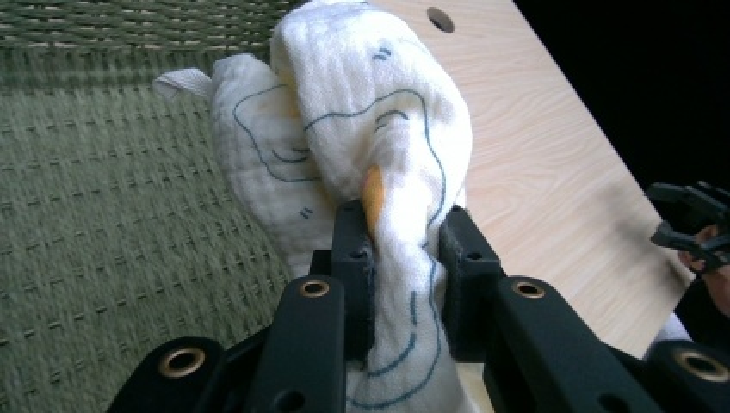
Please report the distance between the lens and the printed white cloth at (343, 128).
(1) 5.2 centimetres
(2) 10.1 centimetres
Answer:
2
Can you measure the point at (105, 332) to the printed white cloth at (343, 128)?
(1) 20.3 centimetres
(2) 43.7 centimetres
(3) 9.5 centimetres
Answer:
1
In terms of depth, which comes first from the camera: the point at (71, 80) or the point at (50, 284)?
(1) the point at (50, 284)
(2) the point at (71, 80)
Answer:
1
How far is the point at (591, 286) located from the woven basket at (102, 214)?
(1) 88.1 centimetres
(2) 50.5 centimetres
Answer:
2
When you look at this photo, can you tell me which of the two, the woven basket at (102, 214) or the point at (155, 107), is positioned farther away from the camera that took it?
(1) the point at (155, 107)
(2) the woven basket at (102, 214)
Answer:
1
depth from camera for the point at (243, 97)
(1) 112.8 centimetres
(2) 53.9 centimetres
(3) 25.8 centimetres
(4) 12.3 centimetres
Answer:
4
How far away does the point at (327, 31) sit from the point where this was shot?
(1) 14.6 centimetres
(2) 10.4 centimetres
(3) 7.4 centimetres
Answer:
2
